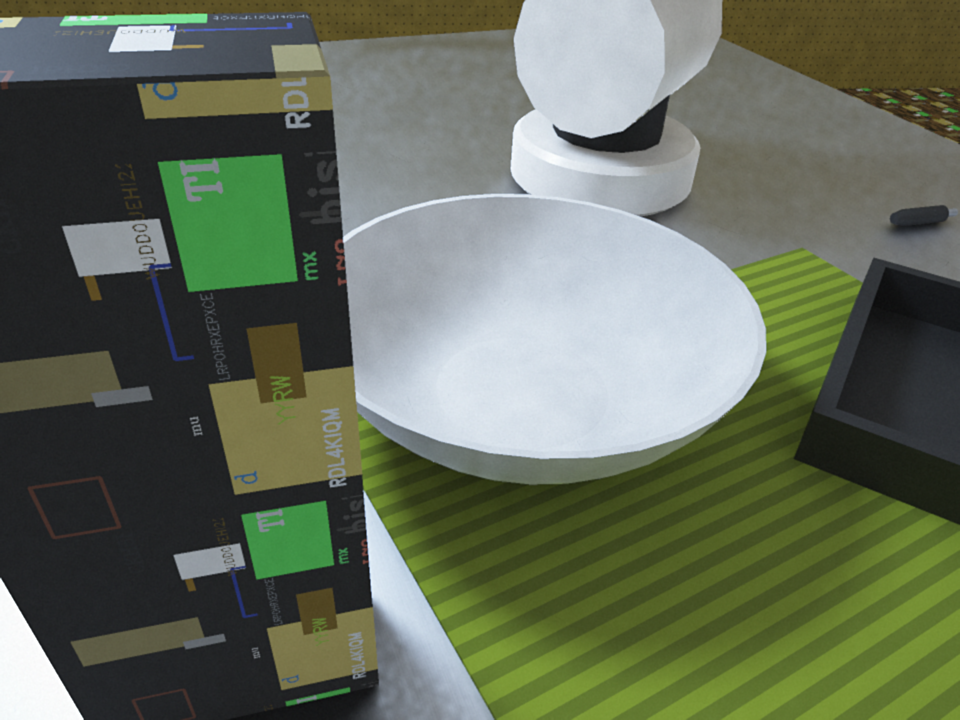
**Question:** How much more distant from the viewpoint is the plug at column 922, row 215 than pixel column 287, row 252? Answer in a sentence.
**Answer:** The additional distance from the camera to the plug at column 922, row 215, beyond pixel column 287, row 252, is 35.6 cm.

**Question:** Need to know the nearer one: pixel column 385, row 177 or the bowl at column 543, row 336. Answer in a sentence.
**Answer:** Between pixel column 385, row 177 and the bowl at column 543, row 336, the one closer to the camera is the bowl at column 543, row 336.

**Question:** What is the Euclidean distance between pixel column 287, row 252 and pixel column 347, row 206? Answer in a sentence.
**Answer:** Pixel column 287, row 252 and pixel column 347, row 206 sit about 36.3 cm from each other.

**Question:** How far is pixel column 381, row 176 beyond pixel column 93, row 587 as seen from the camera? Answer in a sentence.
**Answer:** The additional distance from the camera to pixel column 381, row 176, beyond pixel column 93, row 587, is 34.9 cm.

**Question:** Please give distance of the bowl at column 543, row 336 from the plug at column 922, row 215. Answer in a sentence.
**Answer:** Measured point to point, the bowl at column 543, row 336 and the plug at column 922, row 215 are 29.8 cm apart.

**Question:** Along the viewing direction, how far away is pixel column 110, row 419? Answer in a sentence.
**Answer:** The camera depth at pixel column 110, row 419 is 14.5 cm.

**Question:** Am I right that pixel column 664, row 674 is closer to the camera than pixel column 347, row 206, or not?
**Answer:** yes

